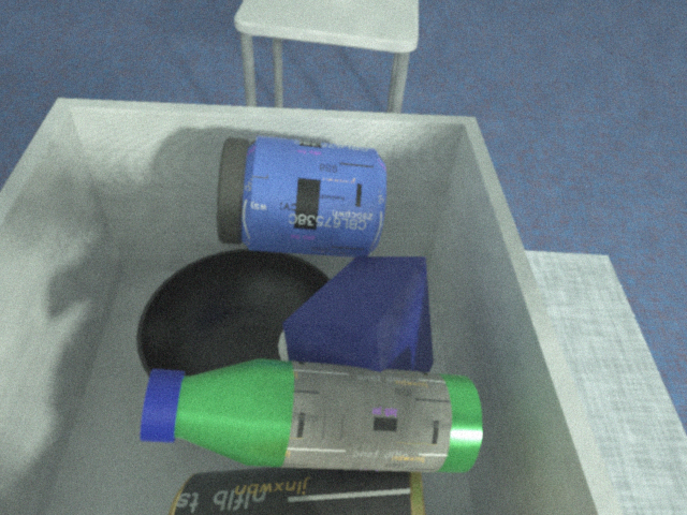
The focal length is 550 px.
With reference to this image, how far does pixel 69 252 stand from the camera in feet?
1.289

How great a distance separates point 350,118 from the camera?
403mm

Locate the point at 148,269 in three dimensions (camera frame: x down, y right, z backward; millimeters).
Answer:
(11, -176, -510)

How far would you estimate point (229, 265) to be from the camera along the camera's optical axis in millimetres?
470

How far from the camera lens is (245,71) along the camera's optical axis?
4.552 feet

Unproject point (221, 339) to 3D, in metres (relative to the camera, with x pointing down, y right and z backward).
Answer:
(0.067, -0.100, -0.458)

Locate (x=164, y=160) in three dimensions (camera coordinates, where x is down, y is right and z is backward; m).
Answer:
(-0.073, -0.135, -0.424)

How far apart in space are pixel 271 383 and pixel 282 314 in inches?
9.45

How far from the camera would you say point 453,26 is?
2485 millimetres

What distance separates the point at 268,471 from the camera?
28.2cm

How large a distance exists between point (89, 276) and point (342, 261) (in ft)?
0.685

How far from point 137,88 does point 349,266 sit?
72.11 inches

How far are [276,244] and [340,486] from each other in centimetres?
15.1

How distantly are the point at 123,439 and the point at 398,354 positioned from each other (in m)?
0.230

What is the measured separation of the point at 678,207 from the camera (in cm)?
165.9

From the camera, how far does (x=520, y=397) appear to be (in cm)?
29.5

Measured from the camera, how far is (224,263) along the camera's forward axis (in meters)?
0.468

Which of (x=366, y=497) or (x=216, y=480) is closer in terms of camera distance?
(x=366, y=497)

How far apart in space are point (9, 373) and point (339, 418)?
20.1 centimetres

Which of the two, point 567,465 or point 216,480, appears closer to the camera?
point 567,465
